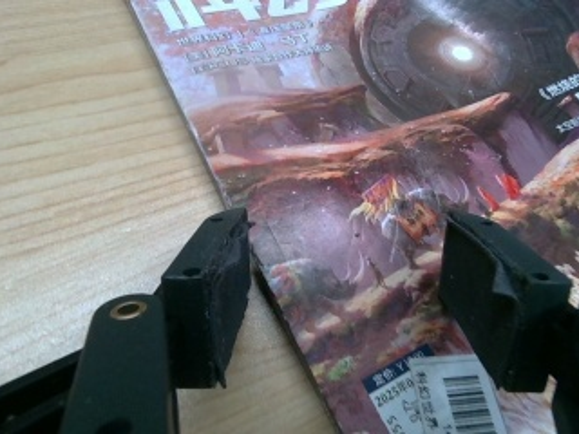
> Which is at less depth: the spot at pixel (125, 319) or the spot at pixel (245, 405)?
the spot at pixel (125, 319)
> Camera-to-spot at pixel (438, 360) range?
about 8.6cm
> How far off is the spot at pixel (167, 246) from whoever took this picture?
about 11.3cm
